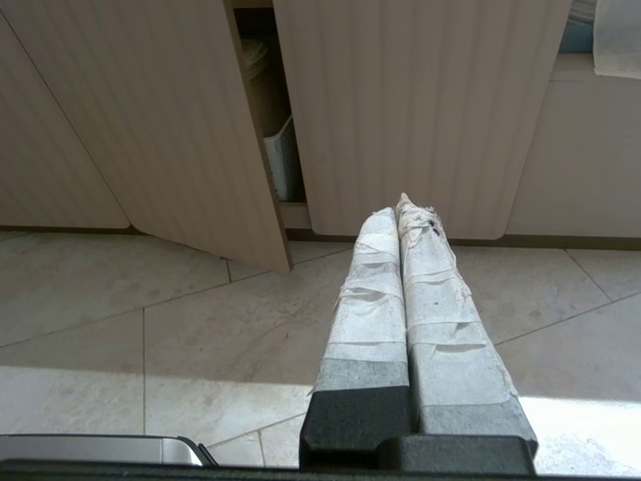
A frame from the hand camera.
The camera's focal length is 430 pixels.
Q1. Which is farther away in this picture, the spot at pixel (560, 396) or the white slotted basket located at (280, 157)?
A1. Looks like the white slotted basket located at (280, 157).

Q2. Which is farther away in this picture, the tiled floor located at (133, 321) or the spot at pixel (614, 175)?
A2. Looks like the tiled floor located at (133, 321).

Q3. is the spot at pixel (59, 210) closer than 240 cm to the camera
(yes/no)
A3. yes

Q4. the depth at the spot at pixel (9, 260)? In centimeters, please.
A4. About 106.5 cm.

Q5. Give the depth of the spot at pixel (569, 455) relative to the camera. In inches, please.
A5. 24.4 in.

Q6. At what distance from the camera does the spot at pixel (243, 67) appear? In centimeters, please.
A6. Somewhere near 63.3 cm.

